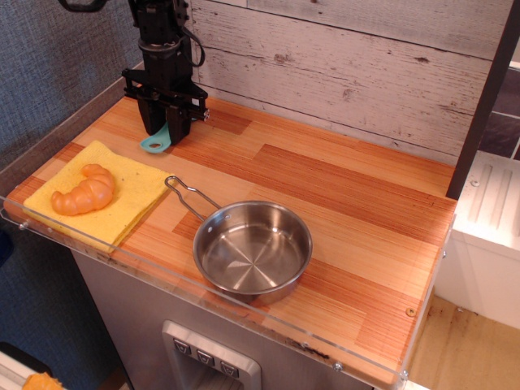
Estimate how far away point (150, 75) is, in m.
0.497
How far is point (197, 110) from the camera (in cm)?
50.4
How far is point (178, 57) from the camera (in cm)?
49.4
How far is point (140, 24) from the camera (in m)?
0.460
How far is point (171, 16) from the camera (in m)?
0.464
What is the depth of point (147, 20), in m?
0.457
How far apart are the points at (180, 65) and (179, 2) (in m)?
0.063
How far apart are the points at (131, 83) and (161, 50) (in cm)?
8.0
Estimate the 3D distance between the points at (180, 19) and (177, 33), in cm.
2.7
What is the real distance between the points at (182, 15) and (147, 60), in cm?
5.5
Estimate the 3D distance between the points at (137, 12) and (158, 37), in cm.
2.8
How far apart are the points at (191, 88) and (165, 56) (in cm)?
4.2
